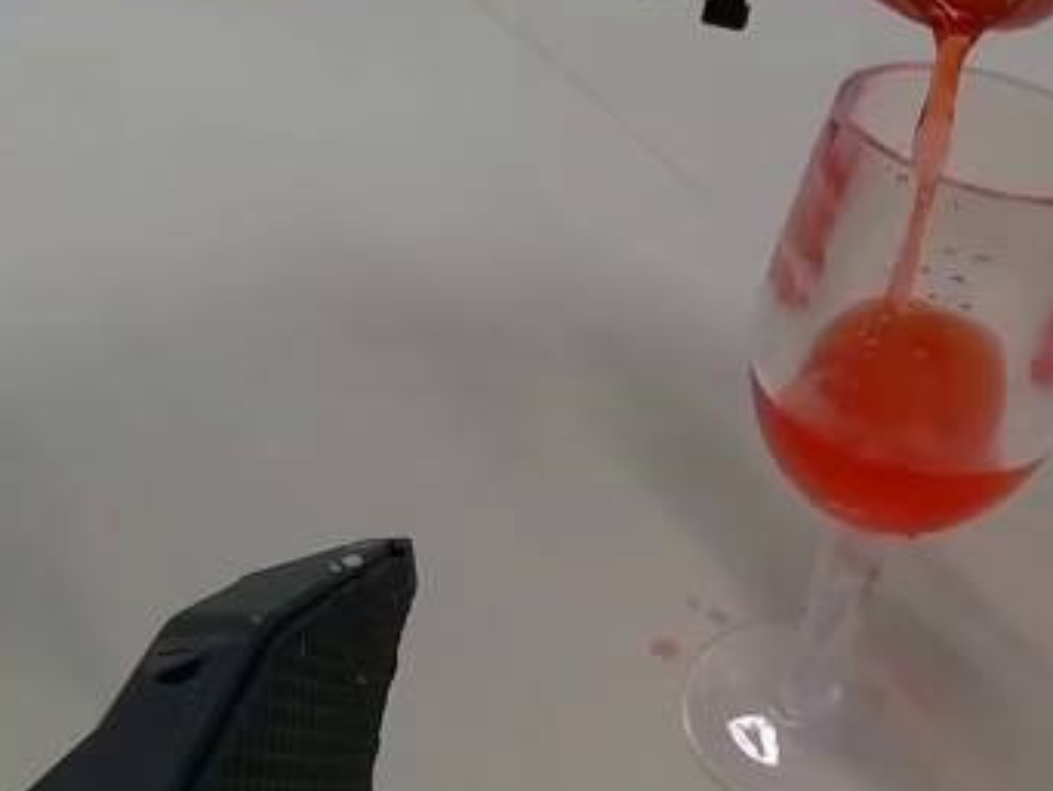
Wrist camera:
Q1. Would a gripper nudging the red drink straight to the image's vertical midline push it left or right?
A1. left

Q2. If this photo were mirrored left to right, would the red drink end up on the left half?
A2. yes

